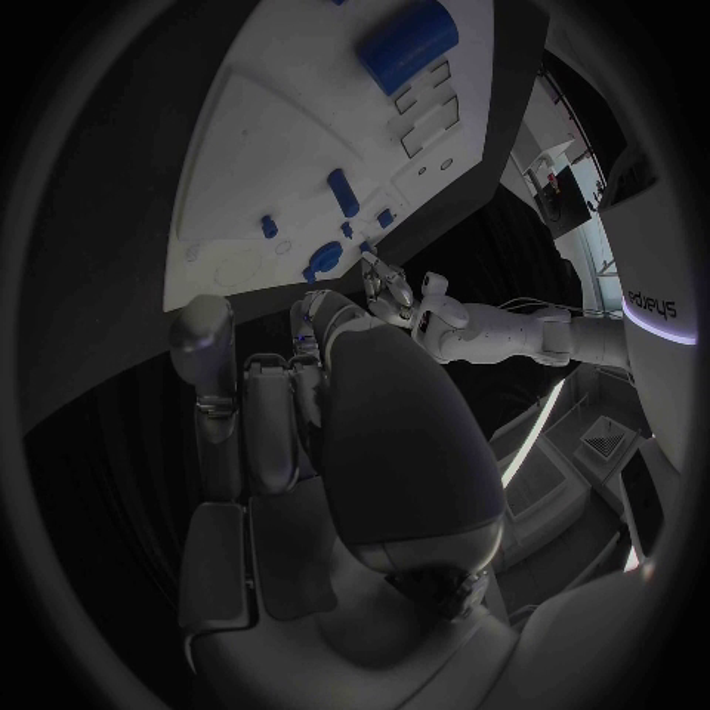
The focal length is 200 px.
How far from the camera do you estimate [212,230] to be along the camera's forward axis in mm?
121

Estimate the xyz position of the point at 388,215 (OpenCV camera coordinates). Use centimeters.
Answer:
(6.0, -17.3, 27.9)

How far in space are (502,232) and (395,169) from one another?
1357mm

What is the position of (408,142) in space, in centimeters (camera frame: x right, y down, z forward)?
(5.7, -16.2, 14.5)

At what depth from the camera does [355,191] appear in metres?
0.211

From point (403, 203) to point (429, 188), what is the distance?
0.055 metres

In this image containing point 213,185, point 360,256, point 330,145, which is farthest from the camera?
point 360,256

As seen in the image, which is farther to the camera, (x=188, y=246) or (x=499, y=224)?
(x=499, y=224)

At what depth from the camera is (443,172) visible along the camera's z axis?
0.805 feet

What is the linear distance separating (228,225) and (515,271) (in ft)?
5.457

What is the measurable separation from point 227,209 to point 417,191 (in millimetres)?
289

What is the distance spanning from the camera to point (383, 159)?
0.592 ft

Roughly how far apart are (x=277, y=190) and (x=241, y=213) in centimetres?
3.2

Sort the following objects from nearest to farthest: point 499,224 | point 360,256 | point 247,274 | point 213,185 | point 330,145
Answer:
1. point 213,185
2. point 330,145
3. point 247,274
4. point 360,256
5. point 499,224

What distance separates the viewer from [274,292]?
34.4 centimetres

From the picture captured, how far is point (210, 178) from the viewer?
87 millimetres

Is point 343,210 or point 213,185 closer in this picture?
point 213,185

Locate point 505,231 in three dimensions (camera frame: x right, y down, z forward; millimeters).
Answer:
(1059, -669, 1018)

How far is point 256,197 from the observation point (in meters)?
0.127

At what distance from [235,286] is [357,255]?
26.3 cm

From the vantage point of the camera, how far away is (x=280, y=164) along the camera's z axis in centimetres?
11.5

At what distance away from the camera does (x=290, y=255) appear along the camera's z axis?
10.16 inches

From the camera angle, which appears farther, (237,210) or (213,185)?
(237,210)
